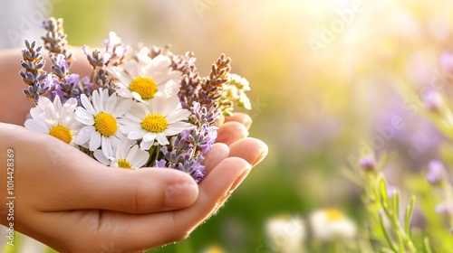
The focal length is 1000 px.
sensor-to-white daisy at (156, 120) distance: 490 millimeters
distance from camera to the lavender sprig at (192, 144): 477 millimeters
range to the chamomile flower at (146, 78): 505 millimeters
